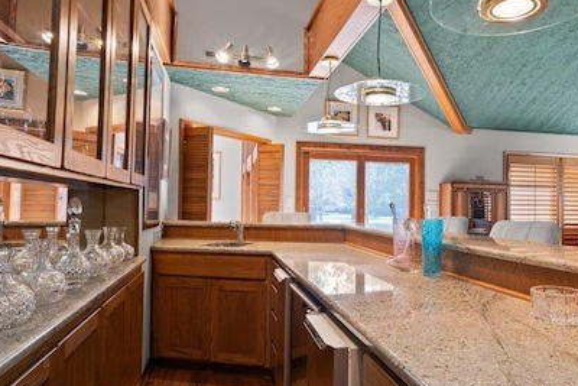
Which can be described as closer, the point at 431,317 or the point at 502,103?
the point at 431,317

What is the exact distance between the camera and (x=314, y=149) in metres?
6.03

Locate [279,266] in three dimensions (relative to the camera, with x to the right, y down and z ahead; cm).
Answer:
(-4, 46, 251)

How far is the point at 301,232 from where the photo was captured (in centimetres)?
345

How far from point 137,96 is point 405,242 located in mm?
1707

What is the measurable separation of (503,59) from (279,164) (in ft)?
10.3

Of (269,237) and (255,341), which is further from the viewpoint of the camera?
(269,237)

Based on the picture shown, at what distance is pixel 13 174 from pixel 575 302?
1.65 metres

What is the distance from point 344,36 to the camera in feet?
9.57

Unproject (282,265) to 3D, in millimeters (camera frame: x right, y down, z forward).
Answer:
(-25, 416, 2334)

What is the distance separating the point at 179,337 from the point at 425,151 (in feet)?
15.5

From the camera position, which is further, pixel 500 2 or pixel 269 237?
pixel 269 237

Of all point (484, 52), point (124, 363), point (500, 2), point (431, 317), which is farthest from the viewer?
point (484, 52)

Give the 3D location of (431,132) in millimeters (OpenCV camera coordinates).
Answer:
(2306, -971, 6305)

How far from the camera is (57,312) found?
1272 mm

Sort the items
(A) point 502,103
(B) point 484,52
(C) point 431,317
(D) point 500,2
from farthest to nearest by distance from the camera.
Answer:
1. (A) point 502,103
2. (B) point 484,52
3. (D) point 500,2
4. (C) point 431,317

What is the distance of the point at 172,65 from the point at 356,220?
3.58m

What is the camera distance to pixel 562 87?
528cm

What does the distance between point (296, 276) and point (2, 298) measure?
104 cm

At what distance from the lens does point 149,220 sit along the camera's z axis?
3.00 m

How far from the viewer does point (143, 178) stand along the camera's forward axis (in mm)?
2679

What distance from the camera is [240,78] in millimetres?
3808

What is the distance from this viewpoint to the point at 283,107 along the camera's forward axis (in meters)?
5.15
